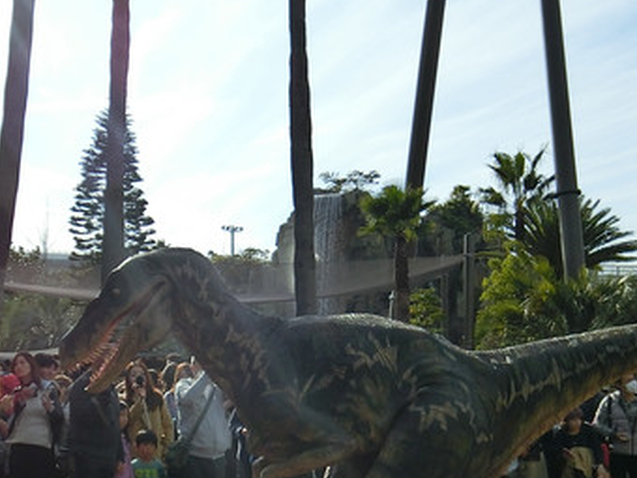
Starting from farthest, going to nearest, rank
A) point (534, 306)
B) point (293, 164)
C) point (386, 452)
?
point (534, 306) > point (293, 164) > point (386, 452)

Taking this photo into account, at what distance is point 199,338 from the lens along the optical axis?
3.21 meters

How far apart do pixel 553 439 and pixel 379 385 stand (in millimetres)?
5423

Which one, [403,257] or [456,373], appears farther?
[403,257]

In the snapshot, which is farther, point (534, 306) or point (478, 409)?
point (534, 306)

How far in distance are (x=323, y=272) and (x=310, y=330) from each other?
39.8 ft

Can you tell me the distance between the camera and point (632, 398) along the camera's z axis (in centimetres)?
895

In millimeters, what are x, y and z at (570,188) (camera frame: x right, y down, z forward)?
(3920, -753, 15064)

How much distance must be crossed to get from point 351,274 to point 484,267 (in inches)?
298

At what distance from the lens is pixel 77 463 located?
590cm

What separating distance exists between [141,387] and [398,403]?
4915 mm

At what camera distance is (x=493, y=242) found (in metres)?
29.4

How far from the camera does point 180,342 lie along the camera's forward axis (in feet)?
10.6

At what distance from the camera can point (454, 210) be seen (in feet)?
108

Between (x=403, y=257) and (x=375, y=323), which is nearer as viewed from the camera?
(x=375, y=323)

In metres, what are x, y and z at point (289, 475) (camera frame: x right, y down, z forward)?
(-0.10, 0.79, 3.04)

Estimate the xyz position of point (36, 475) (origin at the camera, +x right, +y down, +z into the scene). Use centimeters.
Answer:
(-214, 179, 675)

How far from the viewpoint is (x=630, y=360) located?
11.6ft

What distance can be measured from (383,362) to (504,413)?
1.60 feet

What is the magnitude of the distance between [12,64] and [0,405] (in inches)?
245

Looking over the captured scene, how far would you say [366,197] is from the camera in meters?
16.1

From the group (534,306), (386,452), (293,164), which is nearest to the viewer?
(386,452)

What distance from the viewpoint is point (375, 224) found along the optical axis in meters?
15.6
